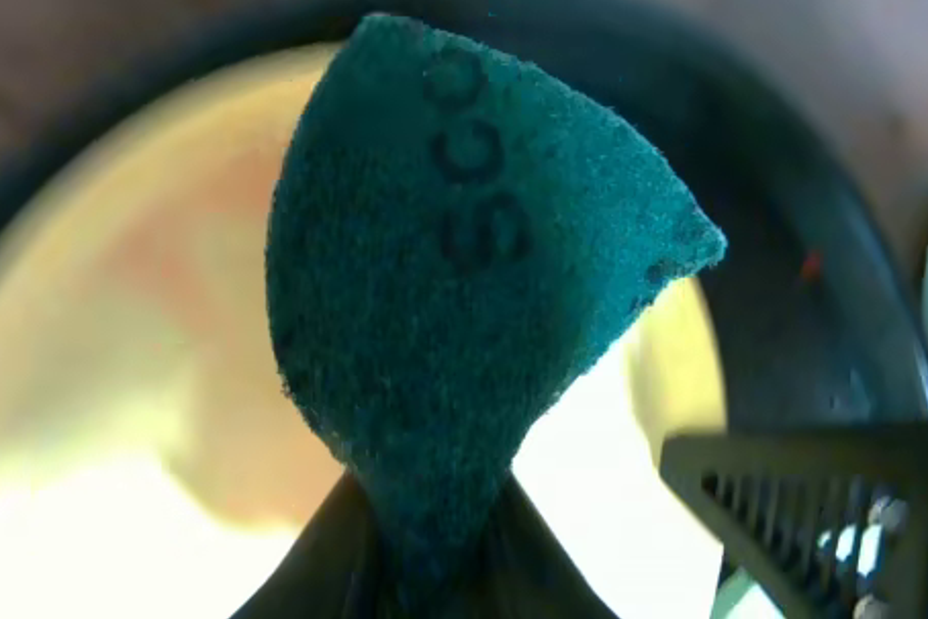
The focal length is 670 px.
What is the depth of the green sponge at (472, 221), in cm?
7.9
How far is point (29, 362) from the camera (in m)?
0.121
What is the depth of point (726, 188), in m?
0.228
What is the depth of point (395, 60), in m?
0.078
